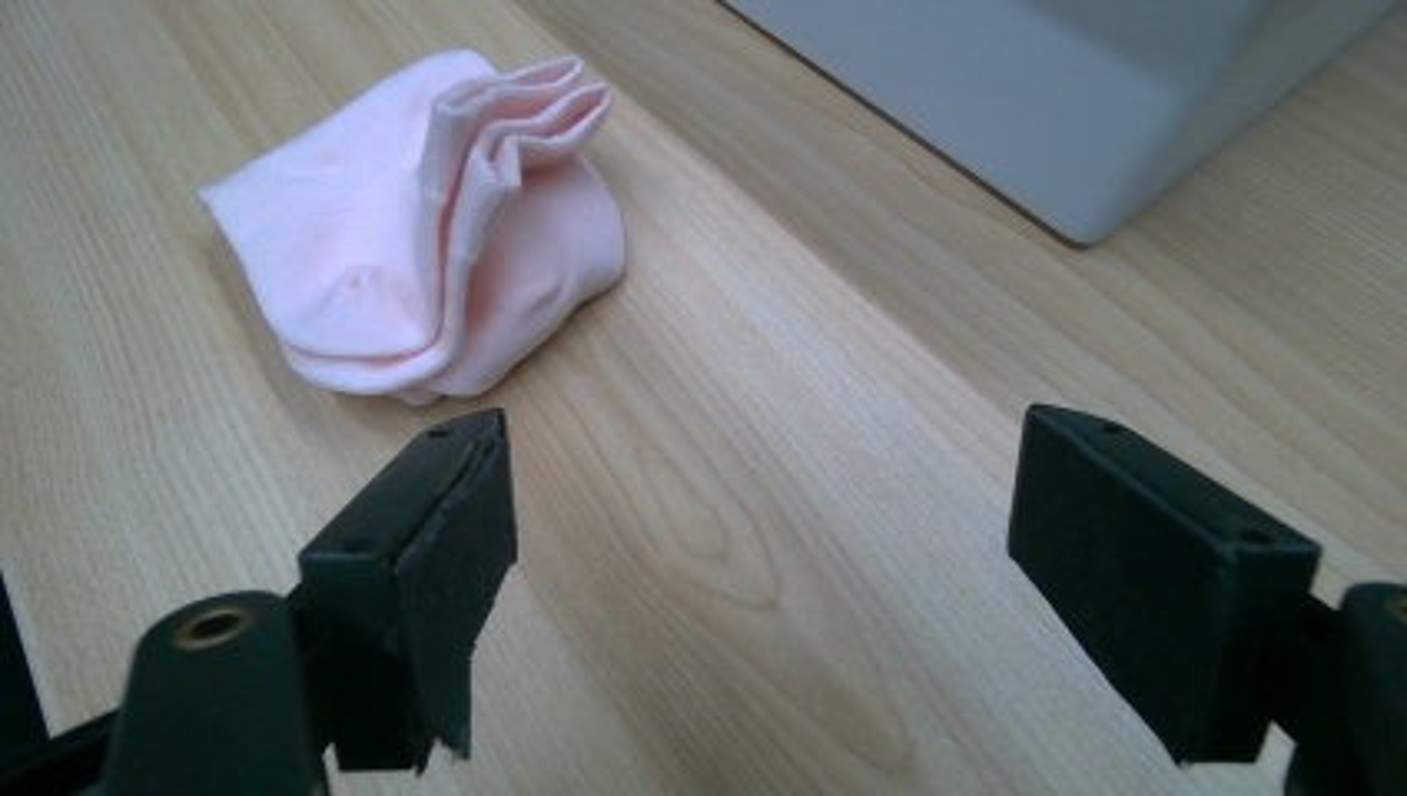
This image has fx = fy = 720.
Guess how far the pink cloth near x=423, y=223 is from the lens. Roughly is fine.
I'd say 6 inches.
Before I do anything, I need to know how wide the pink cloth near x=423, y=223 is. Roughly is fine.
My estimate is 3 inches.
